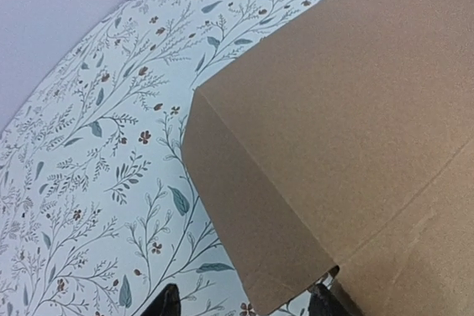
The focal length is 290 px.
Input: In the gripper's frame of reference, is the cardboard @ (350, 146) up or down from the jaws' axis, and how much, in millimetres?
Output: up by 38
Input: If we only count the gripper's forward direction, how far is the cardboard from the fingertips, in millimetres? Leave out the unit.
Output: 48
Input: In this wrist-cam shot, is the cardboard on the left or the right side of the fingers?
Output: right
